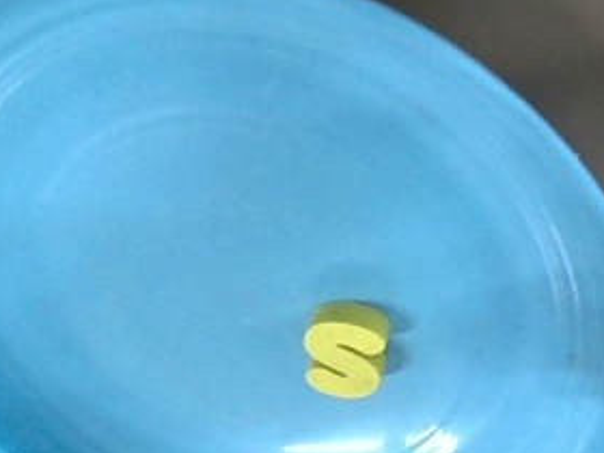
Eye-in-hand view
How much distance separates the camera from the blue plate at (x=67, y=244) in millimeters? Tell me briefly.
Along the camera's viewing axis, the blue plate at (x=67, y=244) is 212 millimeters out.

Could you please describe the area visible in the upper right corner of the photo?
It is a plain, dark brownish-grey surface or background.

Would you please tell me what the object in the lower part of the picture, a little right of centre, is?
It is a yellow piece shaped like the letter S.

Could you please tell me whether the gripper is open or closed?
I'm afraid that can't be determined, because no gripper is visible in the photo.

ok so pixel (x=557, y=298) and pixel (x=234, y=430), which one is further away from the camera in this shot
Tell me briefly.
Of pixel (x=557, y=298) and pixel (x=234, y=430), the one with the larger depth is pixel (x=234, y=430).

